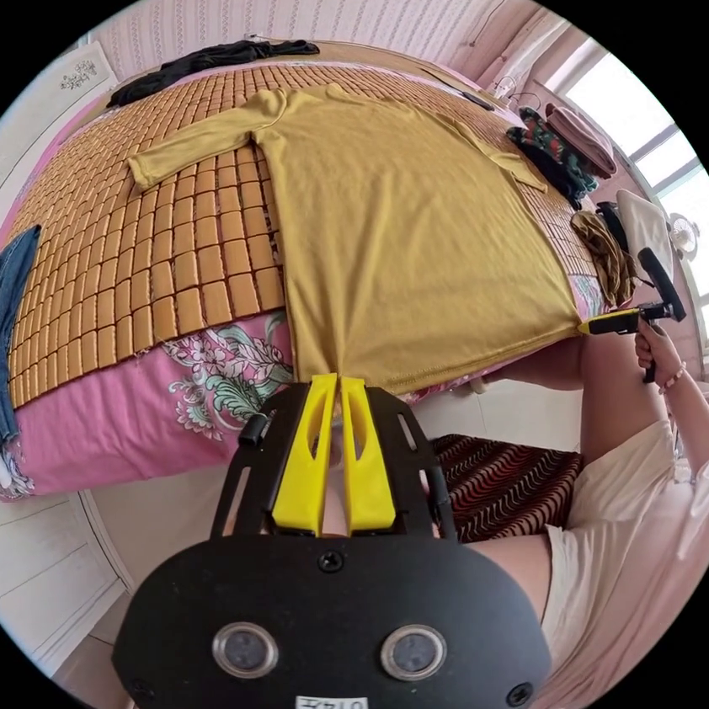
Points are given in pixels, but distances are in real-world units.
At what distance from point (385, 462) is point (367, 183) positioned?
0.994 feet

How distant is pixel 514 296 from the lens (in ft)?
0.909

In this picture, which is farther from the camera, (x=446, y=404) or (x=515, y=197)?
(x=446, y=404)

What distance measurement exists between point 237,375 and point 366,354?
0.113 m

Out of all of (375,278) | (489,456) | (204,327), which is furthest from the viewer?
(489,456)

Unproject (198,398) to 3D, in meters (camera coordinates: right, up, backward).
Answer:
(-0.131, -0.035, -0.169)

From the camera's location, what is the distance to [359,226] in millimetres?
231

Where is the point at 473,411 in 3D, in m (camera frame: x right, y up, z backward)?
(0.506, -0.230, -0.911)

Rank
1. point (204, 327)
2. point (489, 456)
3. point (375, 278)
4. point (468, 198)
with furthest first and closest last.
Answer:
point (489, 456) → point (468, 198) → point (375, 278) → point (204, 327)

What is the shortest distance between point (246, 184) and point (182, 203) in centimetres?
7.6

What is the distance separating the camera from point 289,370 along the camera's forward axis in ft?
0.633

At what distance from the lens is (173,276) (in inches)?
6.98

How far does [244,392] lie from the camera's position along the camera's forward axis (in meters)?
0.182

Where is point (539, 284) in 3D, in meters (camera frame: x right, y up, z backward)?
(0.291, 0.116, -0.302)

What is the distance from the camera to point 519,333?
0.278 m

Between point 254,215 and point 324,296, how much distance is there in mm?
121

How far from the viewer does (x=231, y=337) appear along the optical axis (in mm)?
184

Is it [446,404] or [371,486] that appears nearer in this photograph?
[371,486]

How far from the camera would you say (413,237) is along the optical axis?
247 mm

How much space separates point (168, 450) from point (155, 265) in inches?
7.01

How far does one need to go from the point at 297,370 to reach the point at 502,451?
53.6cm

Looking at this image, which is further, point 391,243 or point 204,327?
point 391,243

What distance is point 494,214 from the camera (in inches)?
12.14
